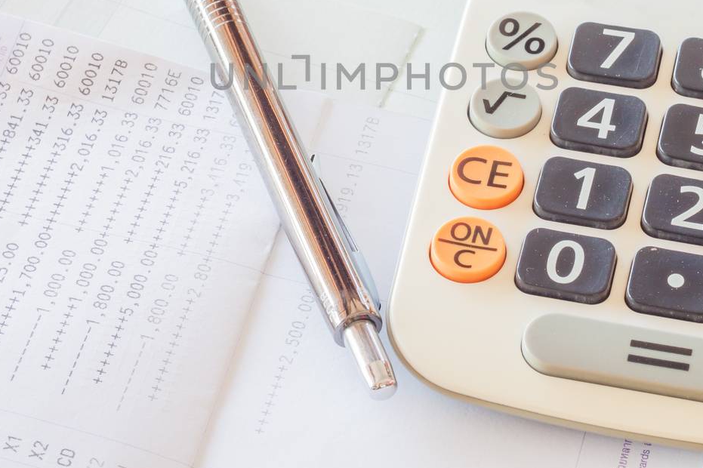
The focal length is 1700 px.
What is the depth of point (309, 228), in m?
0.395
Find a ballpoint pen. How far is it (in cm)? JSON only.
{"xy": [284, 157], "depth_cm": 40.7}
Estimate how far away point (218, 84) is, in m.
0.433
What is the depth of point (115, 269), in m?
0.401
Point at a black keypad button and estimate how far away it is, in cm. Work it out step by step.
Pixel: (565, 266)
Edges: (519, 260), (615, 269)
Size in pixels = √((615 − 519)² + (269 − 260)²) = 96 px
Actual size ≈ 2.1 cm
Distance = focal length × actual size / size in pixels = 1700 × 2.1 / 96 = 37.2 cm
